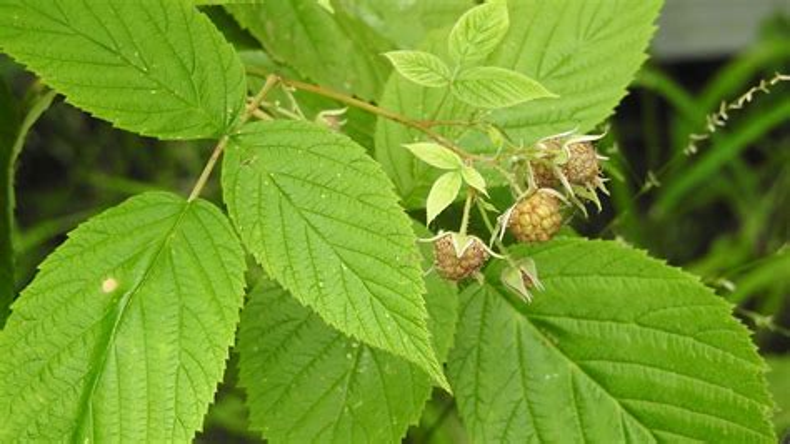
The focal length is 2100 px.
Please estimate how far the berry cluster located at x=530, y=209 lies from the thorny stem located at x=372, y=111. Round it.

It comes to 2 inches.

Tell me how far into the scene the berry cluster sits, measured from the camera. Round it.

The berry cluster sits about 17 inches away.

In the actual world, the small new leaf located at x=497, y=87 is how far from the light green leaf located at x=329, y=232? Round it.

approx 2 inches

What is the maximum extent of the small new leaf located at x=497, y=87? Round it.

Probably 1 inch.

